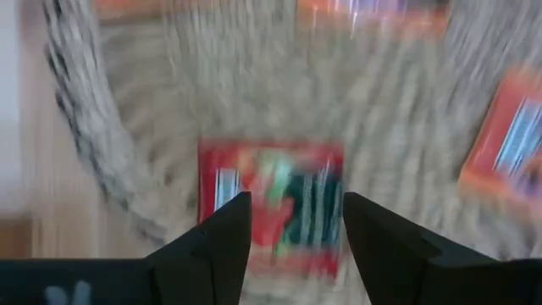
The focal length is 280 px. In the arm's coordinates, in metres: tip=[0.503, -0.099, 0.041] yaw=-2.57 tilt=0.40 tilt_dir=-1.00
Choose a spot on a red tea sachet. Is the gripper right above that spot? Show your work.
Red tea sachet: at (271, 203)
Spot straight below the gripper: (295, 194)
Error right in the picture ≈ -0.011 m
Error up in the picture ≈ -0.005 m
Picture right, in the arm's axes = (cos(yaw), sin(yaw)) = (cos(-2.57), sin(-2.57)) = (-0.841, -0.541)
Picture up, in the arm's axes = (-sin(yaw), cos(yaw)) = (0.541, -0.841)
Move = error right · picture right + error up · picture up = -0.011 · (-0.841, -0.541) + (-0.005) · (0.541, -0.841) = (0.007, 0.010) m
New position = tip + move = (0.503, -0.099) + (0.007, 0.010) = (0.510, -0.089) m
Distance to move = √(0.007² + 0.010²) = 0.012 m
Lined up (within 0.02 m)? 0.012 < 0.02, so yes
